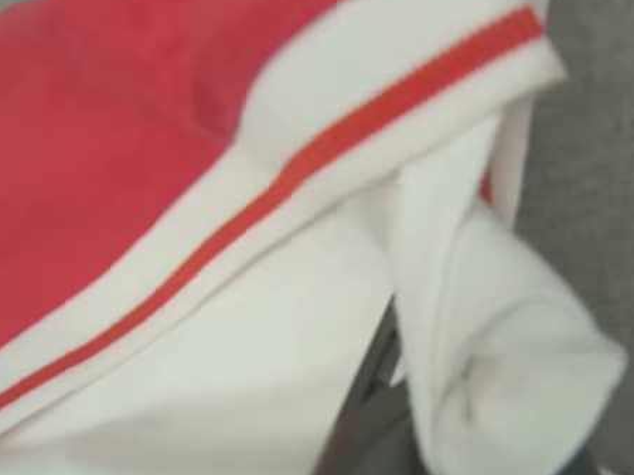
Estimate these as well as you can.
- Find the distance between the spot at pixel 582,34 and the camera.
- 10.4 centimetres
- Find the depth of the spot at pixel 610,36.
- 10.1 centimetres
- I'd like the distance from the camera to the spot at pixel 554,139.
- 10.7 centimetres
